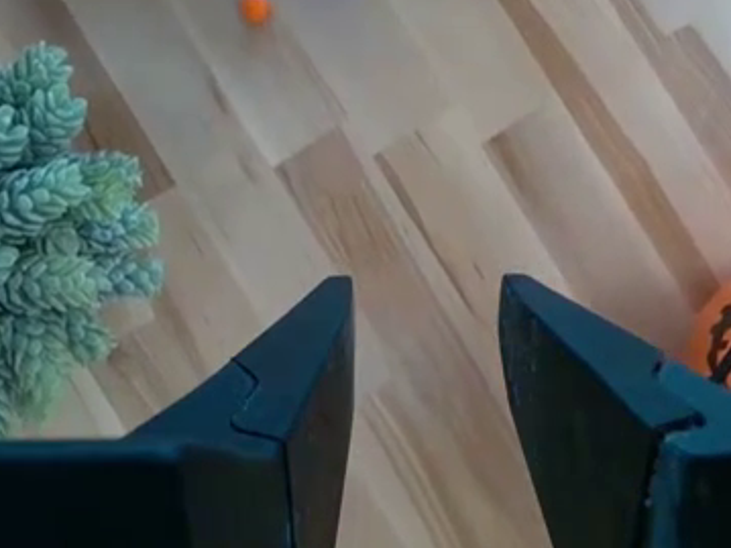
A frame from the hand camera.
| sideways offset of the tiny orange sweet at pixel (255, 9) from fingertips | left by 7 cm |
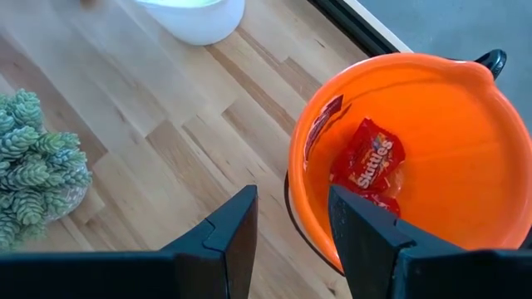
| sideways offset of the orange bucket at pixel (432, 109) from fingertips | right by 13 cm |
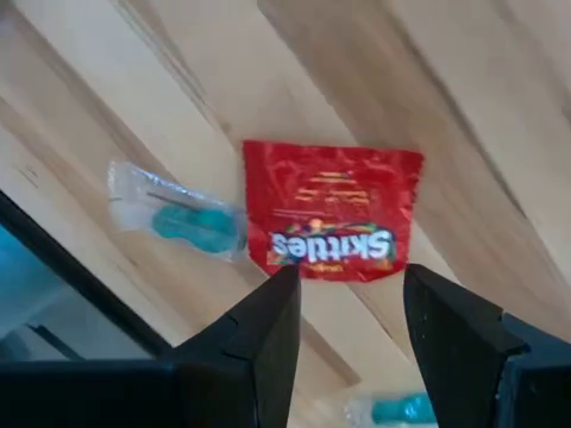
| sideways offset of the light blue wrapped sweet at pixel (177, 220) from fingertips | left by 9 cm |
